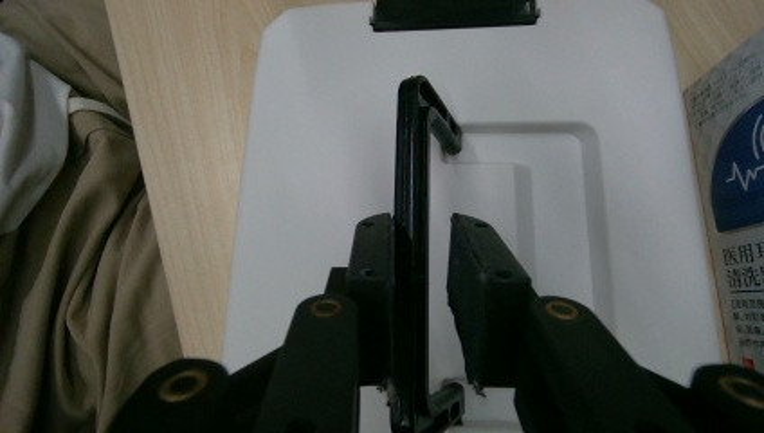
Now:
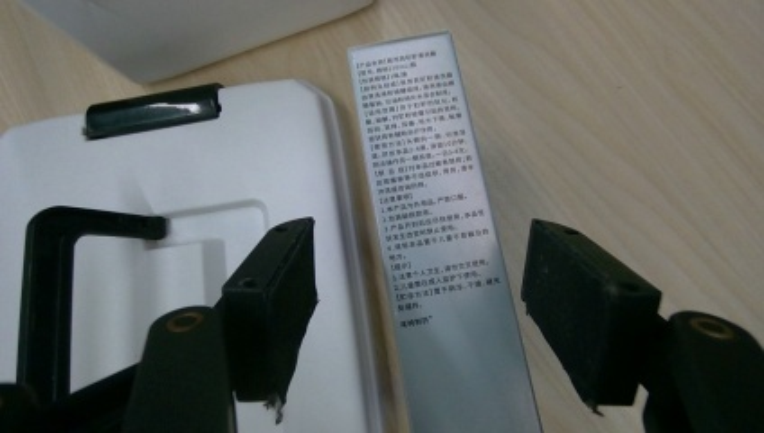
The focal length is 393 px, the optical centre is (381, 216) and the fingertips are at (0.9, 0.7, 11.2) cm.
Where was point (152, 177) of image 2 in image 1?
[454, 82]
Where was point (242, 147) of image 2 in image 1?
[565, 61]
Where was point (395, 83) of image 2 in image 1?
out of view
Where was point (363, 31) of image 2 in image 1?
out of view
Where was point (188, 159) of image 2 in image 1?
[497, 67]
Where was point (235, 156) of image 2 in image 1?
[556, 70]
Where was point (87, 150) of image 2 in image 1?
[375, 43]
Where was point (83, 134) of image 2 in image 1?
[370, 24]
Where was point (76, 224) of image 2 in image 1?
[425, 106]
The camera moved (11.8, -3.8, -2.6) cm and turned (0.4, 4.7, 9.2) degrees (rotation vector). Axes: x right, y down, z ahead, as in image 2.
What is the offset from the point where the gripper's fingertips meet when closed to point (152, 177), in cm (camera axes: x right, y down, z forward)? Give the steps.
In image 1: (454, 82)
Lens distortion: small
With the camera's turn undone = (454, 82) rotated by (-0.4, -4.7, -9.2) degrees = (399, 79)
Parallax in x = 399 − 152 = 247 px
Pixels from centre = 399 − 381 = 18 px
Depth = (focal length × move right − pixels from centre × move ahead) ÷ parallax = (393 × 11.8 − 18 × (-2.6)) ÷ 247 = (4637.4 − (-46.8)) ÷ 247 = 4684.2 ÷ 247 = 19.0 cm
Right of the camera = (x − centre x) × depth ÷ focal length = (152 − 381) × 19.0 ÷ 393 = -11.1 cm
Down from the camera = (y − centre y) × depth ÷ focal length = (177 − 216) × 19.0 ÷ 393 = -1.9 cm
Offset = (right, down, depth) − fingertips = (-11.1, -1.9, 19.0) − (0.9, 0.7, 11.2) = (-12.0, -2.6, 7.8) cm
If I closed now, would that point be between the fingertips? no
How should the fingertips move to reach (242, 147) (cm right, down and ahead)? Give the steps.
In image 1: (565, 61)
Lens distortion: small
With the camera's turn undone = (565, 61) rotated by (-0.4, -4.7, -9.2) degrees = (501, 45)
Parallax in x = 501 − 242 = 259 px
Pixels from centre = 501 − 381 = 120 px
Depth = (focal length × move right − pixels from centre × move ahead) ÷ parallax = (393 × 11.8 − 120 × (-2.6)) ÷ 259 = (4637.4 − (-312)) ÷ 259 = 4949.4 ÷ 259 = 19.1 cm
Right of the camera = (x − centre x) × depth ÷ focal length = (242 − 381) × 19.1 ÷ 393 = -6.8 cm
Down from the camera = (y − centre y) × depth ÷ focal length = (147 − 216) × 19.1 ÷ 393 = -3.4 cm
Offset = (right, down, depth) − fingertips = (-6.8, -3.4, 19.1) − (0.9, 0.7, 11.2) = (-7.7, -4.1, 7.9) cm
If I closed now, would that point be between the fingertips? no
